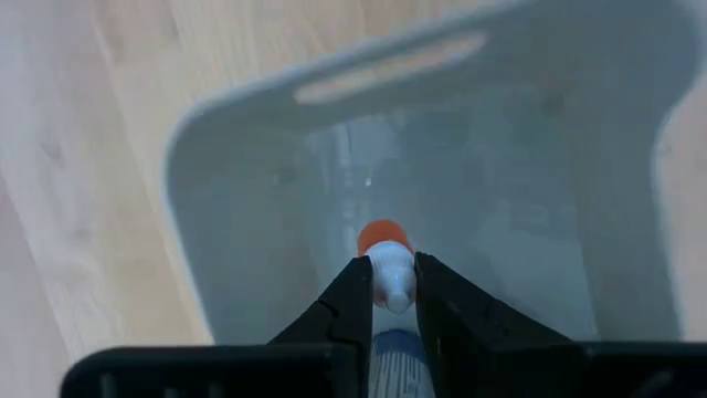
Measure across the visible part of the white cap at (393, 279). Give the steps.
Actual span ≈ 2.0 cm
Opposite edges: (386, 241), (401, 313)
Span in the image = √((401 - 386)² + (313 - 241)²) = 74 px
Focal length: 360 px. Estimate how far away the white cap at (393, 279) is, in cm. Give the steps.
Depth = focal length · actual span / span in the image = 360 · 2.0 / 74 = 9.7 cm
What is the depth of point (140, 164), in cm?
20.5
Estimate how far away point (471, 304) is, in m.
0.072
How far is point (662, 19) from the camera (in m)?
0.143
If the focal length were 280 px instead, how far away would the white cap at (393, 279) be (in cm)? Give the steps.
Depth = focal length · actual span / span in the image = 280 · 2.0 / 74 = 7.6 cm
